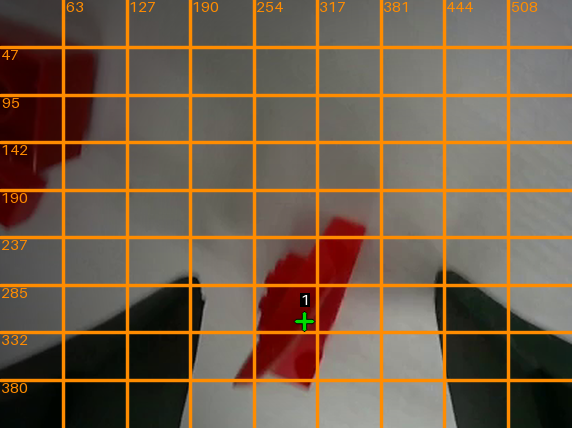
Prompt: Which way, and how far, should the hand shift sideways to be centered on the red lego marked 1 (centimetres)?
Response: 0.3 to the left

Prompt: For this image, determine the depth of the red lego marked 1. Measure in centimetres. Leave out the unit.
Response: 13.1

